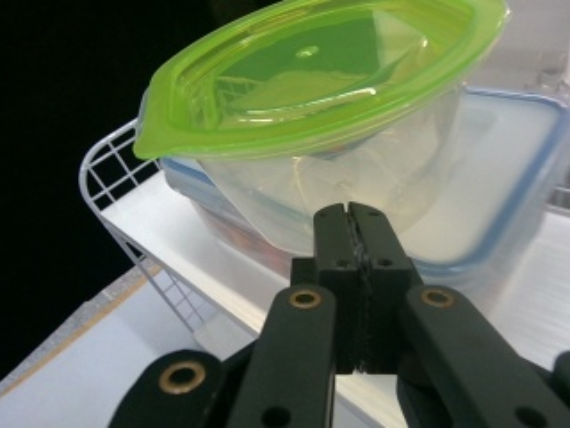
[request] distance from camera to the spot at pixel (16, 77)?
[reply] Around 101.1cm.
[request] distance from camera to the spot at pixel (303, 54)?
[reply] Around 23.1cm.
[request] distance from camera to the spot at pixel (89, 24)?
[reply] Around 107.4cm.
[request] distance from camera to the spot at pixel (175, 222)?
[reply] Around 30.6cm.
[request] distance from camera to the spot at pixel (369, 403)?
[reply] Around 15.9cm.
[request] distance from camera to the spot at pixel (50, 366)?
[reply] Around 50.4cm.
